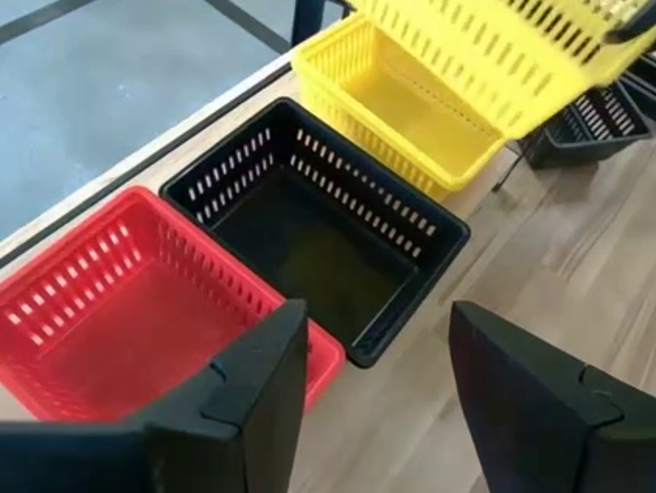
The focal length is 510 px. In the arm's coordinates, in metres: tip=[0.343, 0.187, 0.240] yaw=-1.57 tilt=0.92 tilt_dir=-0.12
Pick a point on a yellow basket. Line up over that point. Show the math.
Yellow basket: at (395, 94)
Spot straight below the gripper: (301, 479)
Error right in the picture ~ 0.073 m
Error up in the picture ~ 0.331 m
Picture right, in the arm's axes = (cos(yaw), sin(yaw)) = (cos(-1.57), sin(-1.57)) = (0.001, -1.000)
Picture up, in the arm's axes = (-sin(yaw), cos(yaw)) = (1.000, 0.001)
Move = error right * picture right + error up * picture up = 0.073 * (0.001, -1.000) + 0.331 * (1.000, 0.001) = (0.331, -0.073) m
Goal = tip + move = (0.343, 0.187) + (0.331, -0.073) = (0.674, 0.114) m
Length of the move = sqrt(0.331**2 + (-0.073)**2) = 0.339 m
Lined up before moving (within 0.02 m)? 0.339 >= 0.02, so no
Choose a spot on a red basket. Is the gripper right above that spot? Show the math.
Red basket: at (115, 319)
Spot straight below the gripper: (301, 479)
Error right in the picture ~ -0.129 m
Error up in the picture ~ 0.090 m
Picture right, in the arm's axes = (cos(yaw), sin(yaw)) = (cos(-1.57), sin(-1.57)) = (0.001, -1.000)
Picture up, in the arm's axes = (-sin(yaw), cos(yaw)) = (1.000, 0.001)
Move = error right * picture right + error up * picture up = -0.129 * (0.001, -1.000) + 0.090 * (1.000, 0.001) = (0.090, 0.129) m
Goal = tip + move = (0.343, 0.187) + (0.090, 0.129) = (0.433, 0.316) m
Length of the move = sqrt(0.090**2 + 0.129**2) = 0.157 m
Lined up (within 0.02 m)? 0.157 >= 0.02, so no
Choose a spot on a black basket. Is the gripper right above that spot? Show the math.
Black basket: at (307, 226)
Spot straight below the gripper: (301, 479)
Error right in the picture ~ -0.005 m
Error up in the picture ~ 0.181 m
Picture right, in the arm's axes = (cos(yaw), sin(yaw)) = (cos(-1.57), sin(-1.57)) = (0.001, -1.000)
Picture up, in the arm's axes = (-sin(yaw), cos(yaw)) = (1.000, 0.001)
Move = error right * picture right + error up * picture up = -0.005 * (0.001, -1.000) + 0.181 * (1.000, 0.001) = (0.181, 0.005) m
Goal = tip + move = (0.343, 0.187) + (0.181, 0.005) = (0.524, 0.192) m
Length of the move = sqrt(0.181**2 + 0.005**2) = 0.181 m
Lined up (within 0.02 m)? 0.181 >= 0.02, so no
